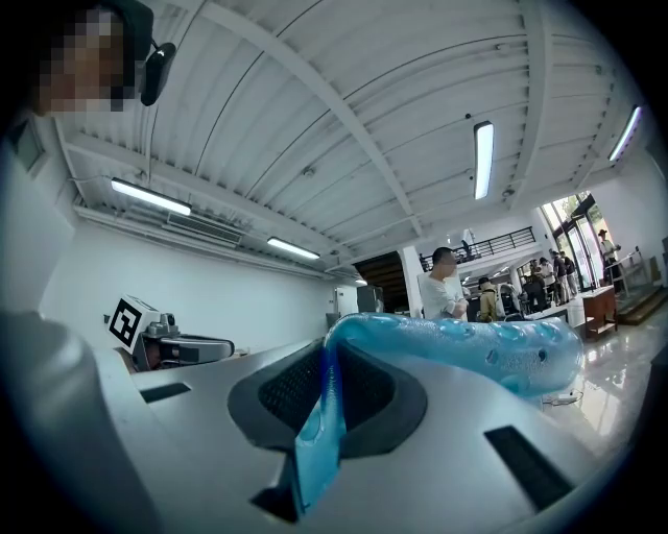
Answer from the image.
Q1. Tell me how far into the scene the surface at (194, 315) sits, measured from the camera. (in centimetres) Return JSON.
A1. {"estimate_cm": 224.0}

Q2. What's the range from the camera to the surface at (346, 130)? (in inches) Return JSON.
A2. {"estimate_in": 48.0}

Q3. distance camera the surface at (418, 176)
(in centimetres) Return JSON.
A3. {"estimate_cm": 175.3}

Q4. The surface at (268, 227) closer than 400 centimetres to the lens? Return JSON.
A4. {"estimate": true}

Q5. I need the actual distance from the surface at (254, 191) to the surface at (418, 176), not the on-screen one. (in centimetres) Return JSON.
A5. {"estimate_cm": 215.3}

